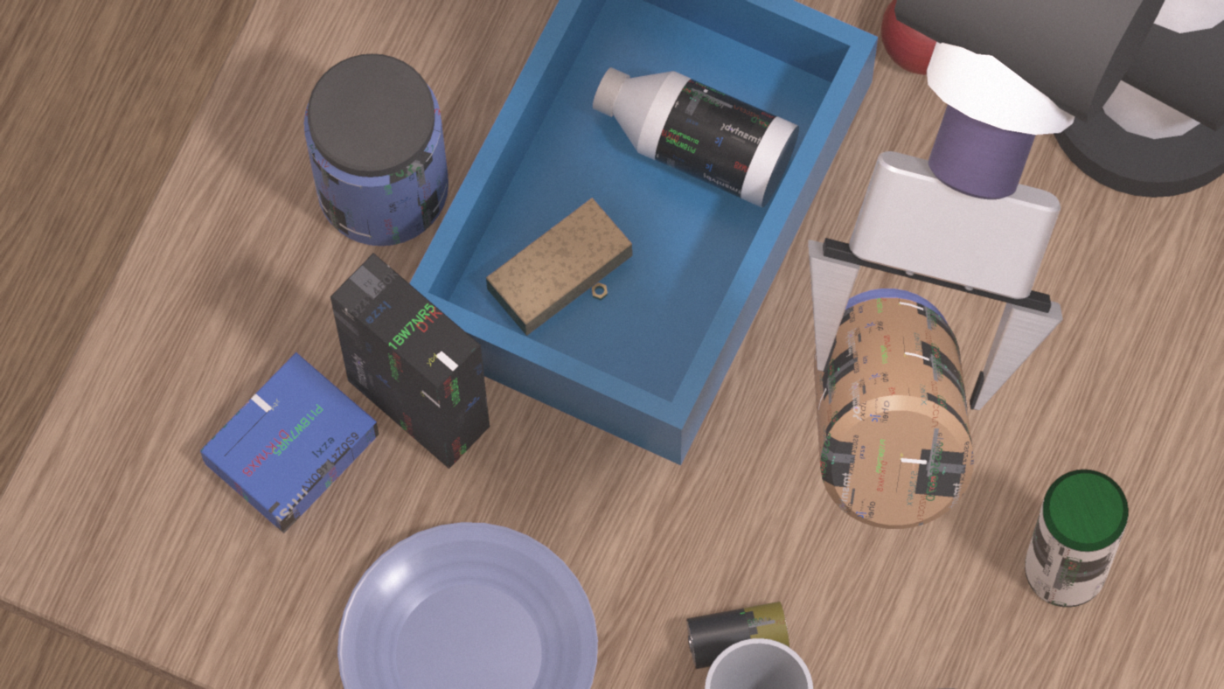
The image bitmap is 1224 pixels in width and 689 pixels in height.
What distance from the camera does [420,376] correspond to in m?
2.54

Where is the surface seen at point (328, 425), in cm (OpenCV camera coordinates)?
(-18.3, 5.2, 266.5)

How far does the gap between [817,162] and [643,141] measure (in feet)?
0.39

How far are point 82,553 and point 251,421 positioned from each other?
0.456 ft

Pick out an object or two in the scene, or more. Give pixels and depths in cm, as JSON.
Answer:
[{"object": "bottle", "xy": [700, 131], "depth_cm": 269.7}, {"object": "box", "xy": [559, 266], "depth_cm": 270.2}]

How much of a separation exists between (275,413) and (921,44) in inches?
19.31

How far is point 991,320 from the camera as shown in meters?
2.71

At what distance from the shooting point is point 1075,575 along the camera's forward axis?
257.7 cm

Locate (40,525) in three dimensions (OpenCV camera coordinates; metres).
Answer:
(-0.370, 0.117, 2.674)

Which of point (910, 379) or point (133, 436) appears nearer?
point (910, 379)

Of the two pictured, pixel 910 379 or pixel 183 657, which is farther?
pixel 183 657

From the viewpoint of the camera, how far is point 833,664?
8.657 ft

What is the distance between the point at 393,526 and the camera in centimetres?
267.2

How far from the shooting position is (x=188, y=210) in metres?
2.75

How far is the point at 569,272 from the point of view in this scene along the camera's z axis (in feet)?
8.86

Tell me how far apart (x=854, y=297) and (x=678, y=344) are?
1.188 feet

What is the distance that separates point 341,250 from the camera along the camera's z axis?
2735 millimetres
